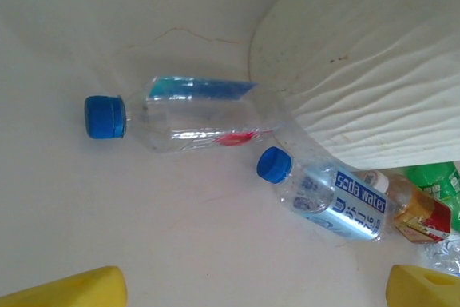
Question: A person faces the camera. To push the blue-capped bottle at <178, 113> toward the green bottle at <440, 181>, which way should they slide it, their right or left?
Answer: Left

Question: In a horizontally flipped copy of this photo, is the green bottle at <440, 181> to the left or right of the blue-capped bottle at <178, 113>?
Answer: Left

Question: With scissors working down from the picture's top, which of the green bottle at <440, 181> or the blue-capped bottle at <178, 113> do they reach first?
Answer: The blue-capped bottle

